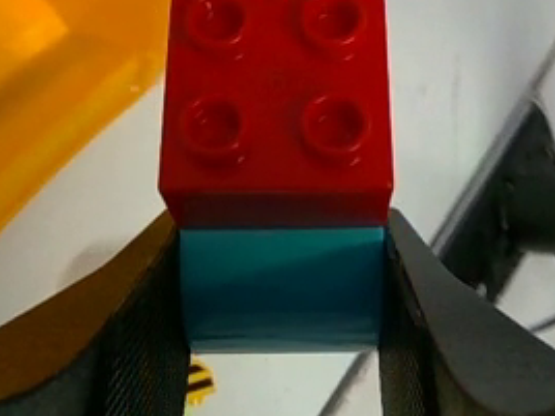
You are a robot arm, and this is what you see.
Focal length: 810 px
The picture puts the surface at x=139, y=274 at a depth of 112 mm.
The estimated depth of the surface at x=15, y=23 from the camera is 330 mm.
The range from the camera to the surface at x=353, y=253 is 122 mm.
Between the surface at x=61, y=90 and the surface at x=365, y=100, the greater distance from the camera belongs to the surface at x=61, y=90.
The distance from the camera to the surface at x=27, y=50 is 335 mm.
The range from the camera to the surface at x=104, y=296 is 103 mm.
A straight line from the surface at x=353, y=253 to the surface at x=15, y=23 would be 253 mm long.
